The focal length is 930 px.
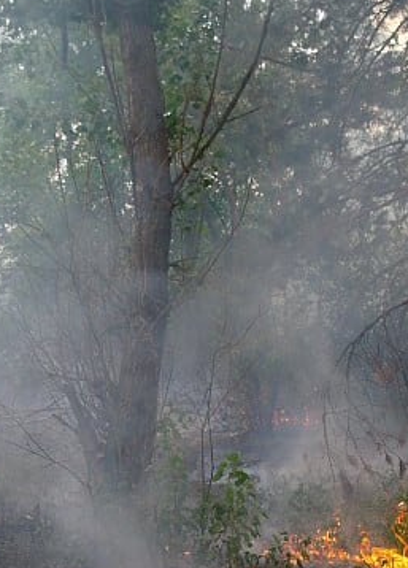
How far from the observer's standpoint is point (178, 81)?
33.3 feet

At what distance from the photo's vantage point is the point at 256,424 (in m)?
16.7

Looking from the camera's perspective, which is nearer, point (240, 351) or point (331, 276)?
point (331, 276)

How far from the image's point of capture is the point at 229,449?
15580mm

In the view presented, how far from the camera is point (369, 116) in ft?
42.9

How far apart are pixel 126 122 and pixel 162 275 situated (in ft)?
5.02

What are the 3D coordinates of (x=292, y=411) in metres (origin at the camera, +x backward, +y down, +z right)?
(-17.22, 2.38, 1.66)

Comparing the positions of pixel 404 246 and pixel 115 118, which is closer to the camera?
pixel 115 118

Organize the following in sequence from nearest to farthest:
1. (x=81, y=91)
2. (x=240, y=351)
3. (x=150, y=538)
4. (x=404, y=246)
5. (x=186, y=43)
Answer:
(x=150, y=538) < (x=81, y=91) < (x=186, y=43) < (x=404, y=246) < (x=240, y=351)

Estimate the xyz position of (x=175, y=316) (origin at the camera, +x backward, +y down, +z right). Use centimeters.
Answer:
(-1706, 61, -52)

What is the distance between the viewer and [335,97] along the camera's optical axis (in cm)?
1208

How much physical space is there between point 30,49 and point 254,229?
439cm

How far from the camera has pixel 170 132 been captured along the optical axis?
9098 millimetres

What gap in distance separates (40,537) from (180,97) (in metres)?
4.78

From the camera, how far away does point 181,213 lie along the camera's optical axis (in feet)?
44.3

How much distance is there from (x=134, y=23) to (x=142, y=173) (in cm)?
144

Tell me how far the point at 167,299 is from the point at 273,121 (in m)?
4.47

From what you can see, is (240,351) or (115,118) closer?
(115,118)

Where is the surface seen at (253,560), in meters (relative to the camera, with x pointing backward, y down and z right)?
(-8.22, 2.50, 0.45)

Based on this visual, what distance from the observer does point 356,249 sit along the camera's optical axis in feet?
41.7

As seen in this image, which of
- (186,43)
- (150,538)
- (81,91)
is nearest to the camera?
(150,538)

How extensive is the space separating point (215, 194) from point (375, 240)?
9.30ft

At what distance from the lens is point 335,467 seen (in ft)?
42.7
